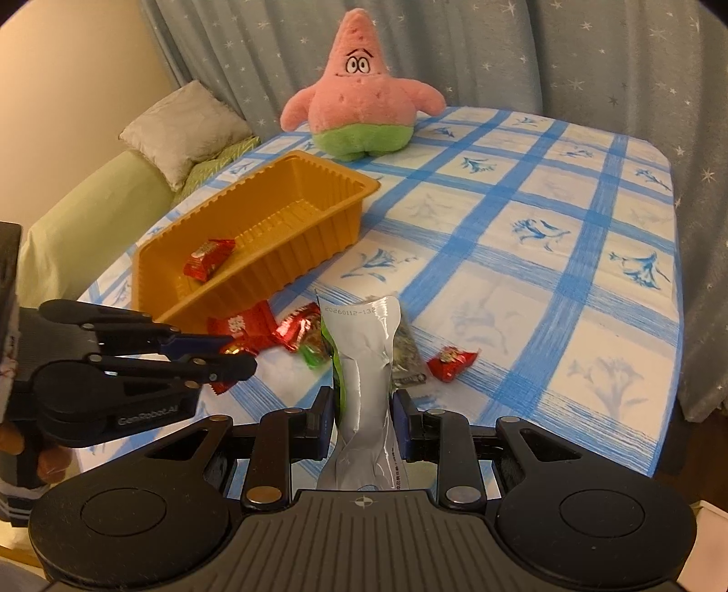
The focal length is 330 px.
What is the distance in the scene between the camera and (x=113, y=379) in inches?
4.90

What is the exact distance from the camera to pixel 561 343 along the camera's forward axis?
22.1 centimetres

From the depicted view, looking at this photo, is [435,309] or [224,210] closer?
[435,309]

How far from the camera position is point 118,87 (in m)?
1.01

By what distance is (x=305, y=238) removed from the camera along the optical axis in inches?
12.12

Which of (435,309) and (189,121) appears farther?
(189,121)

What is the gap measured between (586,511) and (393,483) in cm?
8.3

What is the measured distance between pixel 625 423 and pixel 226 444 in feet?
0.75

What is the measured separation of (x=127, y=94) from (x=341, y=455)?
5.979ft

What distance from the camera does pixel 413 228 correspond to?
35.2 centimetres

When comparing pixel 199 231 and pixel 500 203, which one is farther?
pixel 199 231

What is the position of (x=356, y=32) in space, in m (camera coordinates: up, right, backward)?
(0.421, -0.011, -0.377)

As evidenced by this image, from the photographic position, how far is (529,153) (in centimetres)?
41.0

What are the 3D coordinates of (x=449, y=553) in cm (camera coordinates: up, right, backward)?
(-3.7, 1.3, -4.2)

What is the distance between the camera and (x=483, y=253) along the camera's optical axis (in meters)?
0.30

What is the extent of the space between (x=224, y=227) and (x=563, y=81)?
69.0 centimetres

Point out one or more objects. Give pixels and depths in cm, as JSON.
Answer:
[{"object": "silver pouch", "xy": [364, 378], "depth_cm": 13.7}]

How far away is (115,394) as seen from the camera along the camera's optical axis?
0.380ft
